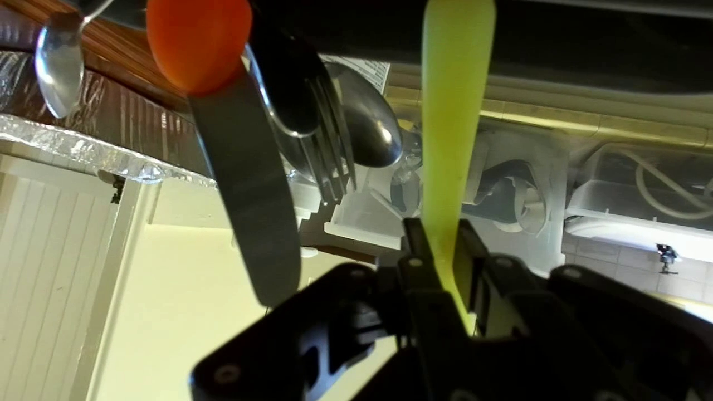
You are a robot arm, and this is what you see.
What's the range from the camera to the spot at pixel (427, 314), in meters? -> I'd estimate 0.095 m.
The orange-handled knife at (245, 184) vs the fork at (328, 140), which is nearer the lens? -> That would be the orange-handled knife.
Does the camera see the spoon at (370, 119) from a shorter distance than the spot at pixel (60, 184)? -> Yes
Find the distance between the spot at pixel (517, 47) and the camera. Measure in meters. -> Estimated at 0.168 m.
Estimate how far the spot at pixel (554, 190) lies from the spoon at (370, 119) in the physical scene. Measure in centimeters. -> My estimate is 64.9 cm.
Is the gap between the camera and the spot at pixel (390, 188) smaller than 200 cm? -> Yes
